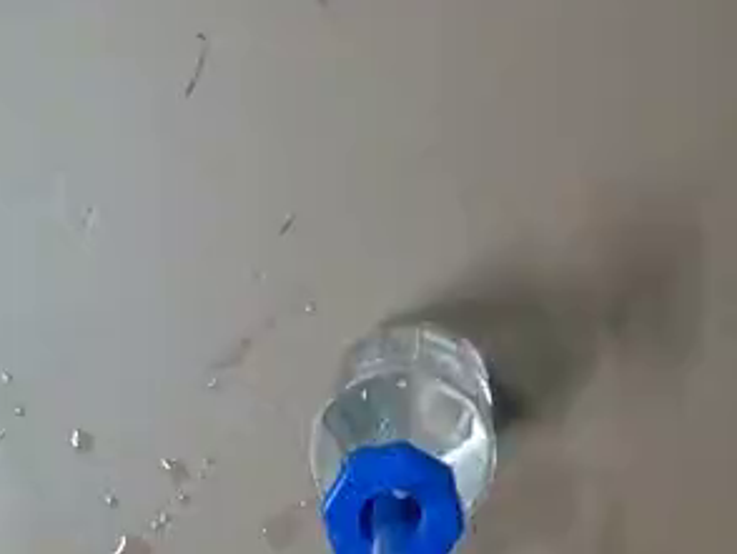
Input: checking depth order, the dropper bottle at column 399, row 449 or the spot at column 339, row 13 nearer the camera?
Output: I'd say the dropper bottle at column 399, row 449.
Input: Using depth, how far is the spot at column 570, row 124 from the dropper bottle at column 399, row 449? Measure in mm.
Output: The distance is about 137mm.
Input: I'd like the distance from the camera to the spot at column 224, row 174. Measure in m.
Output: I'd say 0.334m.
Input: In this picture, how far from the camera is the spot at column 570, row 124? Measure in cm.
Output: It's 32.2cm away.
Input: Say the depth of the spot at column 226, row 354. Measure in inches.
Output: About 13.7in.
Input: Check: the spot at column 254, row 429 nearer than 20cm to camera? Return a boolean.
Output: False
